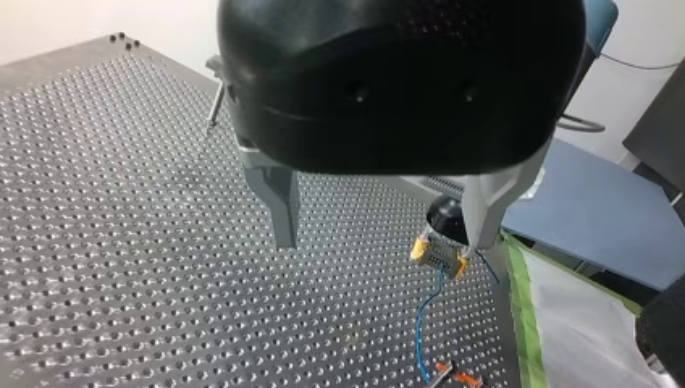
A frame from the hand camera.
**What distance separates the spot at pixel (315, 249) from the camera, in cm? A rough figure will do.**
~65 cm.

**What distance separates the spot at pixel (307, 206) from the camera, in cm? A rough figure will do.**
~73 cm.

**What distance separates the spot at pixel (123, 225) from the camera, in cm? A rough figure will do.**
~53 cm.

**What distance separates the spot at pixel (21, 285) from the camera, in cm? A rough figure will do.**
~42 cm.

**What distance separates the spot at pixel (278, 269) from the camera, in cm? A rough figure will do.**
~59 cm.

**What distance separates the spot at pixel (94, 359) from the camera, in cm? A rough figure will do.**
~40 cm.

